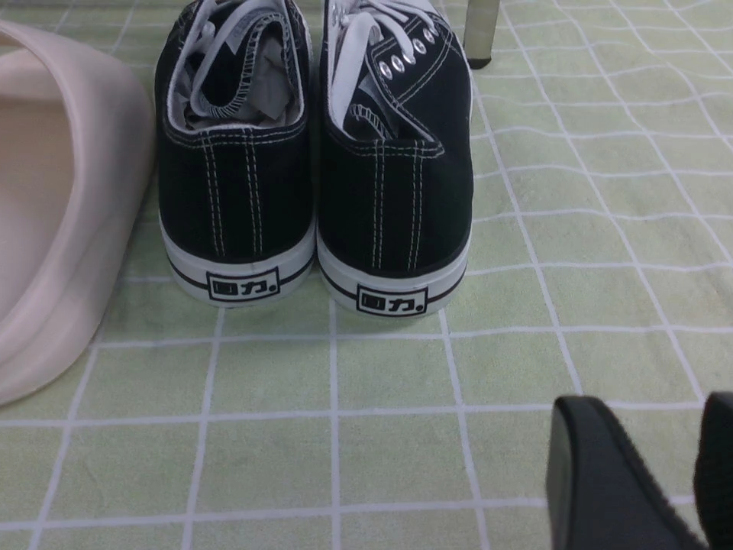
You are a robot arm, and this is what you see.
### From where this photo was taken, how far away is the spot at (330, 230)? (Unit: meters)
Roughly 0.291 meters.

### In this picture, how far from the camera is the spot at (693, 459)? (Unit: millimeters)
Roughly 256 millimeters.

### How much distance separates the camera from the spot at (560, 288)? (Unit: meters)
Roughly 0.320 meters.

